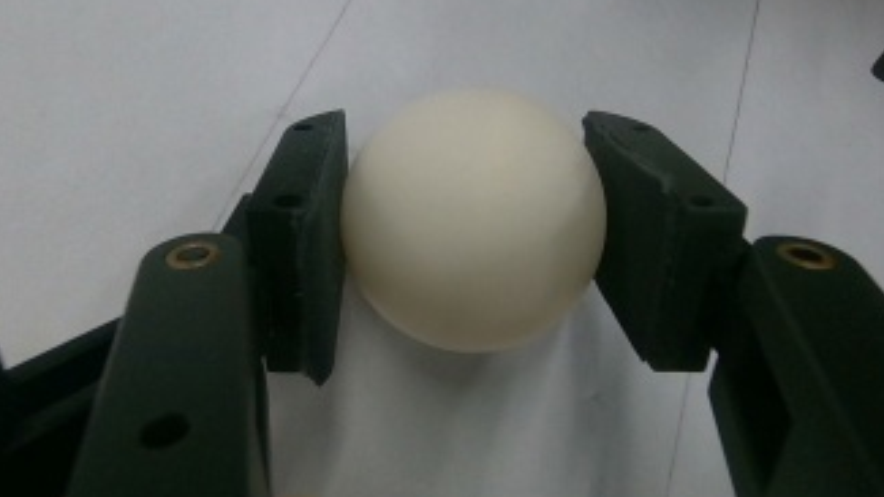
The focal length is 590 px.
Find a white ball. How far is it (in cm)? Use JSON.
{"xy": [471, 215], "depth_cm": 6.7}
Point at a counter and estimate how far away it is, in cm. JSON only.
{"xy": [55, 50], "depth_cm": 10.9}
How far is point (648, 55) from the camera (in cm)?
14.3
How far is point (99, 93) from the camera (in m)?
0.107
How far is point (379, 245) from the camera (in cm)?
7.2
